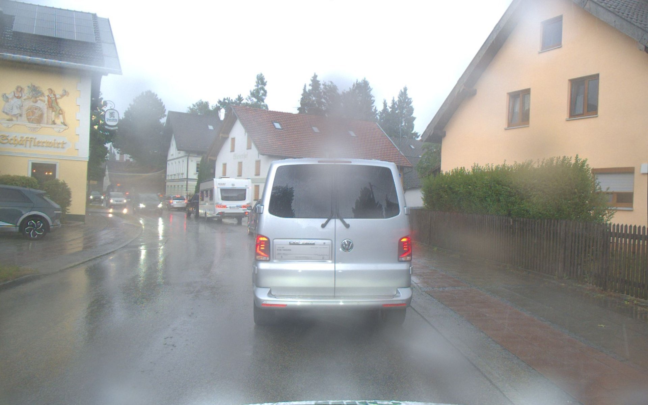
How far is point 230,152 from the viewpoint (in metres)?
52.7

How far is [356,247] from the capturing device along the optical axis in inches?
231

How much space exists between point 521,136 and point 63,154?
64.2 ft

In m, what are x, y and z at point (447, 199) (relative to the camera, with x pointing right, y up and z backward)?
(3.36, -0.02, -15.52)

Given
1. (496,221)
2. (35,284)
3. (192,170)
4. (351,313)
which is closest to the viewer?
(351,313)

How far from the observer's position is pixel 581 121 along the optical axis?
1639cm

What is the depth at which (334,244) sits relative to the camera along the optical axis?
5897 mm

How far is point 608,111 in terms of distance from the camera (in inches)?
613

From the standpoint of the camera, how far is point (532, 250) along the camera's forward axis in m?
11.0

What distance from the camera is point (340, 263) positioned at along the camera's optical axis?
5.87 meters

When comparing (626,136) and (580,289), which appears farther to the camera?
(626,136)

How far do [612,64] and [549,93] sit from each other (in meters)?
2.24

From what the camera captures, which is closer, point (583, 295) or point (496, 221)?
point (583, 295)

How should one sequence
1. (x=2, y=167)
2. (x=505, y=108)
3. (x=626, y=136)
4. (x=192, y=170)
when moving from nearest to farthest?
(x=626, y=136) < (x=505, y=108) < (x=2, y=167) < (x=192, y=170)

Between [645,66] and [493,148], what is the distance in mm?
5878

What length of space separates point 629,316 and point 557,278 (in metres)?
3.15

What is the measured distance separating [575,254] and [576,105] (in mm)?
8671

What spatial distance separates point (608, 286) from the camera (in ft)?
28.2

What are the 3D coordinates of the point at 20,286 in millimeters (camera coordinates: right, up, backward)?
(-5369, -1449, -9465)

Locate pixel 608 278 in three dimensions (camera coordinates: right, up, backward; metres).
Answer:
(4.41, -1.20, -8.62)

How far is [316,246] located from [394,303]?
3.30 ft

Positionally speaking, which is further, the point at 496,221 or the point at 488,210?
the point at 488,210

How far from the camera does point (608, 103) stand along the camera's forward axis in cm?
1558
